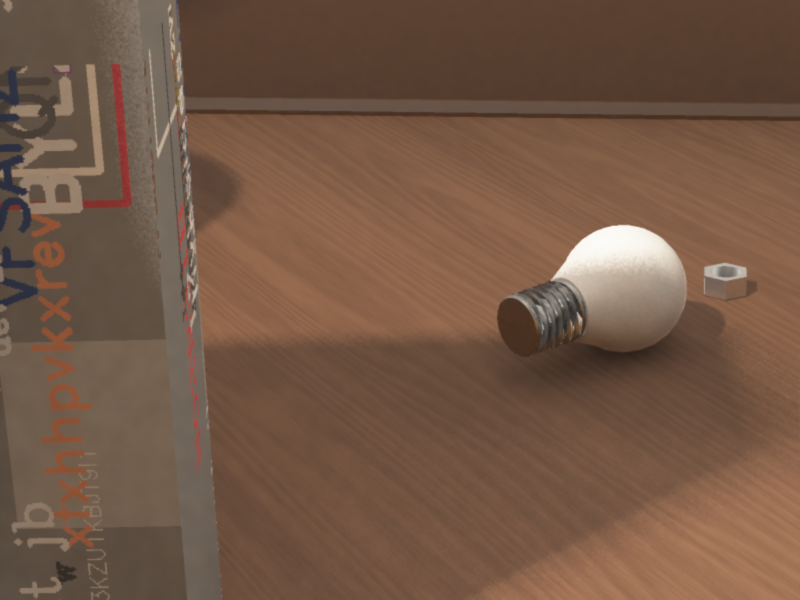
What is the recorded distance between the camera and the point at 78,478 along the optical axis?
1.031 feet

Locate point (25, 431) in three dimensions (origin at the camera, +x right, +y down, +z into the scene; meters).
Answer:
(-0.055, 0.019, 0.311)

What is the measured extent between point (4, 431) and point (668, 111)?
33.4 centimetres

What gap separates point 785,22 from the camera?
572mm

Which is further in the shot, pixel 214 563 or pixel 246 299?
pixel 246 299

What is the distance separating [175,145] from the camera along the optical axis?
1.050ft

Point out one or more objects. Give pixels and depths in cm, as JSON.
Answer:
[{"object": "bulb", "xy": [600, 296], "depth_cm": 44.4}]

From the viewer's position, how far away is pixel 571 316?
0.442 meters

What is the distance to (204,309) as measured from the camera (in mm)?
491

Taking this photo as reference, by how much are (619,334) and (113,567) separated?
160 mm

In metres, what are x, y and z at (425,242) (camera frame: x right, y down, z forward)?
(0.006, -0.014, 0.526)

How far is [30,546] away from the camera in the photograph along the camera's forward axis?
1.046 ft

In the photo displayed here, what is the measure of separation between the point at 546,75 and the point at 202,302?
15.2cm

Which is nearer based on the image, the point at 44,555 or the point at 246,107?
the point at 44,555

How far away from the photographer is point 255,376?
1.494ft

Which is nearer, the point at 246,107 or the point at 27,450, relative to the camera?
the point at 27,450

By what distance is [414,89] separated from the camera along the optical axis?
0.612 m
